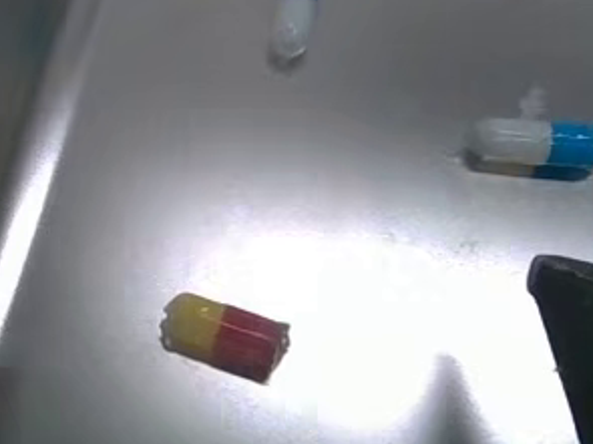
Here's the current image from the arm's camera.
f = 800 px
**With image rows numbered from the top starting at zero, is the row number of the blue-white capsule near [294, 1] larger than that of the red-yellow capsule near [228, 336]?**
no

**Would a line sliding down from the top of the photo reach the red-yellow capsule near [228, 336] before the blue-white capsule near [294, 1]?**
no

